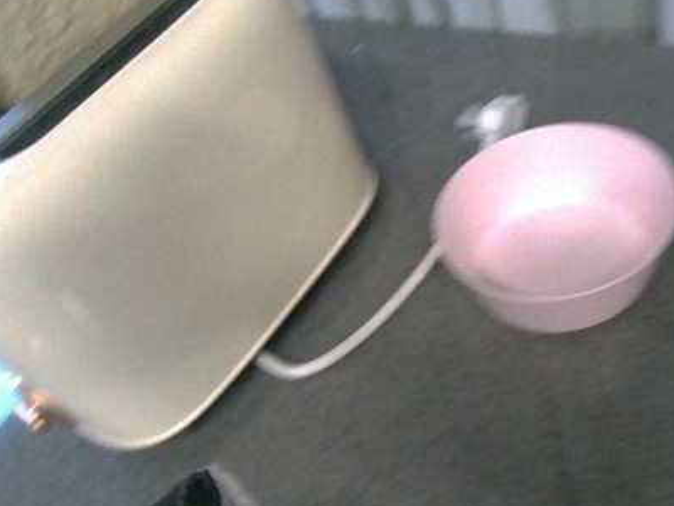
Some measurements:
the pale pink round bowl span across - 4.6 inches
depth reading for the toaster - 11.1 inches
